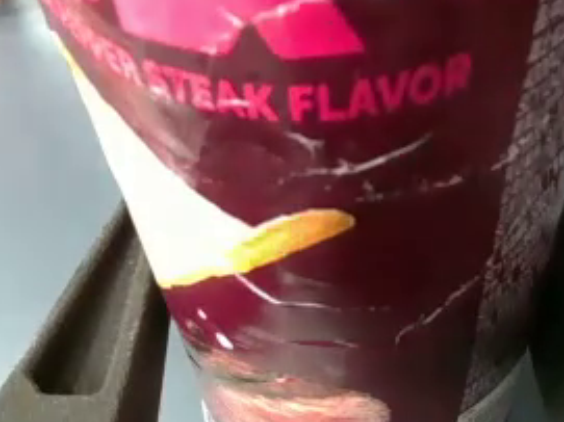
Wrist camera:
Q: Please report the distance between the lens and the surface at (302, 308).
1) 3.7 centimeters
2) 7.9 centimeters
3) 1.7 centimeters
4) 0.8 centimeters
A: 2)
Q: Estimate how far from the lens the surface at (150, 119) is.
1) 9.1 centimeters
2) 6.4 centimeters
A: 2)
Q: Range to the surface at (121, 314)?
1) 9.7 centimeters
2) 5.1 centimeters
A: 1)
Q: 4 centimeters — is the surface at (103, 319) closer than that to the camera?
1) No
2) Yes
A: 1)
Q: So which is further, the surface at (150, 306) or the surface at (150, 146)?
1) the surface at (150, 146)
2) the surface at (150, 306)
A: 2)
